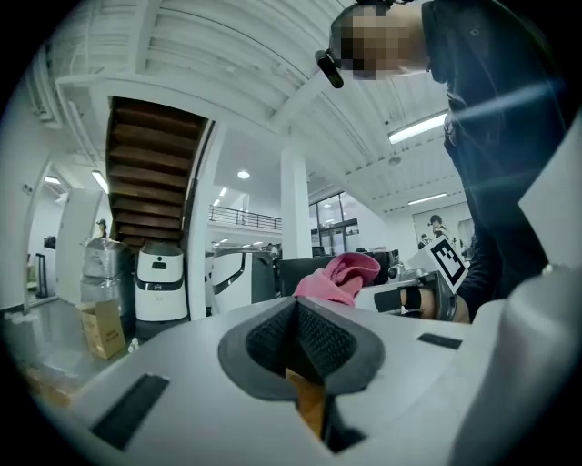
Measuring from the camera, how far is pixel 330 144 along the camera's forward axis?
211.0cm

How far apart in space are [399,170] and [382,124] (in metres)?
1.655

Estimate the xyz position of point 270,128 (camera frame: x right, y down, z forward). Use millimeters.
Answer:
(-312, -1283, 1489)

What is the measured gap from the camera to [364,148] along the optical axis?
2159mm

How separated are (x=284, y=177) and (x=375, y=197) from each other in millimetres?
3852

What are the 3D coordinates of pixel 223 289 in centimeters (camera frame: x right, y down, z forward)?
(-72.9, 60.5, 123.3)

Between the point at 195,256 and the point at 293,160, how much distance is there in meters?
1.452

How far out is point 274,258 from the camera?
168.2 centimetres

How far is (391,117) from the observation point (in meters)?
1.432

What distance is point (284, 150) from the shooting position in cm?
176.8

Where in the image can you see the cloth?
[338,276]

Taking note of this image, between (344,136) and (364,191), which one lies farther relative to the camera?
(364,191)

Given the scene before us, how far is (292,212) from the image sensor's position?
148.1 cm

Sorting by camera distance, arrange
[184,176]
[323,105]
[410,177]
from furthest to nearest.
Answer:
[410,177], [184,176], [323,105]

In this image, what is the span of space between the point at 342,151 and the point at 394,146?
1.005m

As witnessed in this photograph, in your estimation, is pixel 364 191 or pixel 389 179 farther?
pixel 364 191

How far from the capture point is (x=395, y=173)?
2.831 metres

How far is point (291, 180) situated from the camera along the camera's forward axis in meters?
1.554
